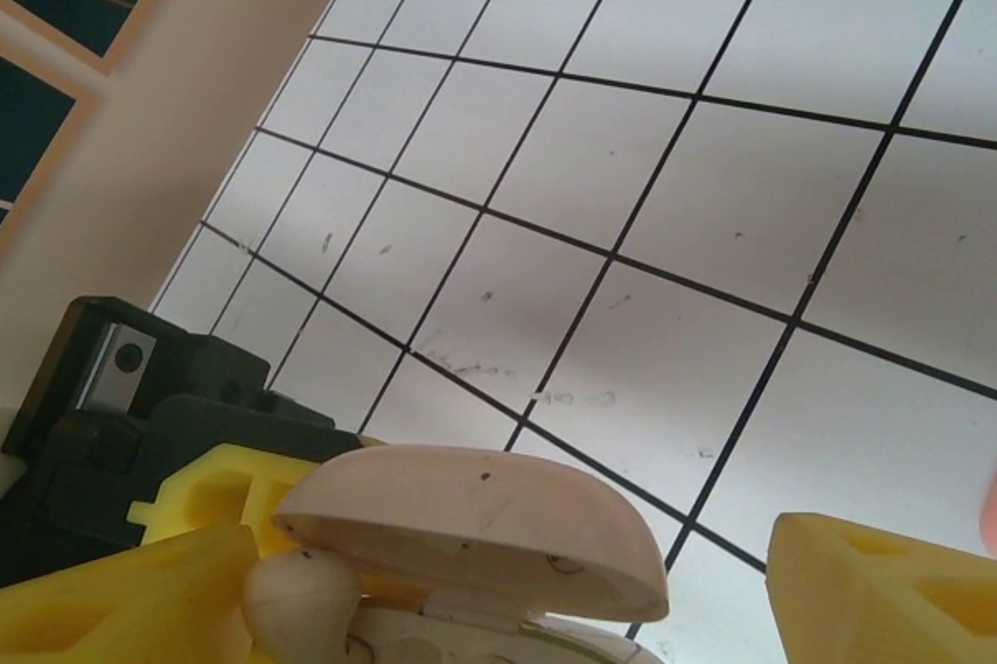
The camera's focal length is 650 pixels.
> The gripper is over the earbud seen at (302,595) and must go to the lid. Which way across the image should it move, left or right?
Right
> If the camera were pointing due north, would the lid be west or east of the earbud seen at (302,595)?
East
